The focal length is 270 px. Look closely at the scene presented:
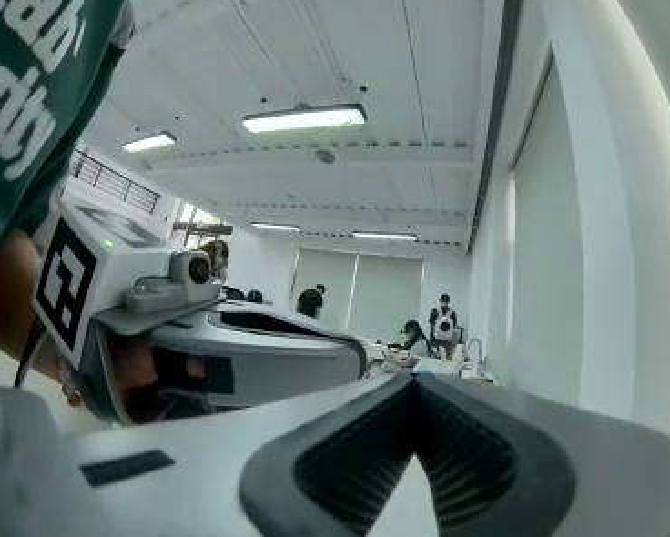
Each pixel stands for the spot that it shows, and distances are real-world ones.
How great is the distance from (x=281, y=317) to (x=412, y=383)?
8.6 centimetres

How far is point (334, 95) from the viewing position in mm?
2283

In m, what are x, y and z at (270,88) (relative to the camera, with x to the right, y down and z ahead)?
(-0.689, -1.638, 2.354)

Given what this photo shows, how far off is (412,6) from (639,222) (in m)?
1.90

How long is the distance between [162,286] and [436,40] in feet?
7.19

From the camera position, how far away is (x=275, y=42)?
1842mm

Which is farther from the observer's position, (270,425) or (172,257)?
(172,257)

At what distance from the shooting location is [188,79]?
7.896 feet

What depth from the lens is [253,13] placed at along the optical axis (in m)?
1.61

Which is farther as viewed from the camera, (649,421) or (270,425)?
(649,421)

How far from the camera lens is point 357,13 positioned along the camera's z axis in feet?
4.74

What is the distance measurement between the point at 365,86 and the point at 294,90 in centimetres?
68.7

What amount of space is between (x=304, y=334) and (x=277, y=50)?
2.54 meters

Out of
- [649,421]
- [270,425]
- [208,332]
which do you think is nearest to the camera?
[270,425]

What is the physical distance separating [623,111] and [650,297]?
40.1cm

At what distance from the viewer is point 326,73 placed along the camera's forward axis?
2044 millimetres

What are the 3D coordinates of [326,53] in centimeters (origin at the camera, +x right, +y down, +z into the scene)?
(-16.1, -165.0, 184.3)

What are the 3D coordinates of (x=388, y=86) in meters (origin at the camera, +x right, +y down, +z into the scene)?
(0.376, -1.526, 2.013)

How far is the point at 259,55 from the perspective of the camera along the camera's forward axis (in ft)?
6.55

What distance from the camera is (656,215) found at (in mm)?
267

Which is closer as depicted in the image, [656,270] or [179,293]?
[179,293]

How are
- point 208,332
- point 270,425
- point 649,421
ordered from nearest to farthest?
point 270,425 → point 208,332 → point 649,421

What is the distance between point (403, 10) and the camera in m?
1.32
